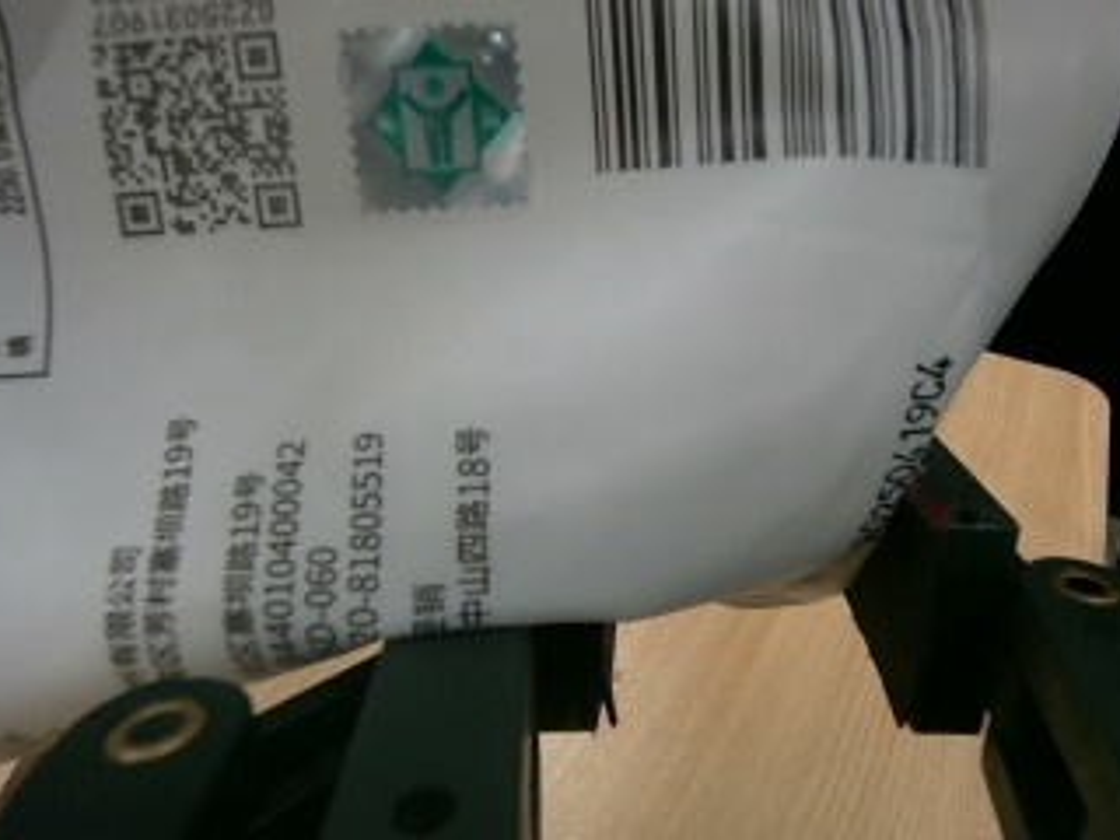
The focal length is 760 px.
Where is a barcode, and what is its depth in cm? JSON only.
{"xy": [733, 78], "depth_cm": 6.1}
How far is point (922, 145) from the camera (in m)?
0.062
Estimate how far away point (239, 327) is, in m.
0.063
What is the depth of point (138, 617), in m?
0.060
